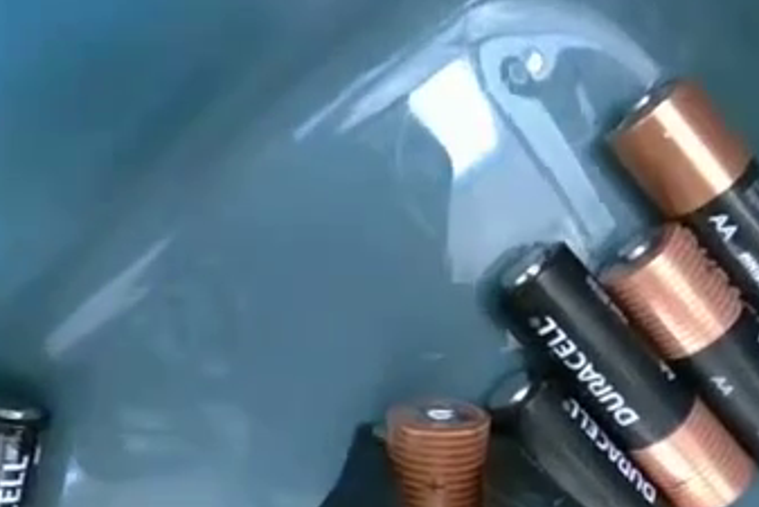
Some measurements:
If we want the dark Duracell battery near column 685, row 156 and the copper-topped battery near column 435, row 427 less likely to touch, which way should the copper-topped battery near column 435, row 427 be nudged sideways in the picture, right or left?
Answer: Left
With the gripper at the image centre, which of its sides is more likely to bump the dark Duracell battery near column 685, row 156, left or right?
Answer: Right
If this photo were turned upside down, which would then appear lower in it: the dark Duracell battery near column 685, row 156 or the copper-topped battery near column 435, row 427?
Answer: The dark Duracell battery
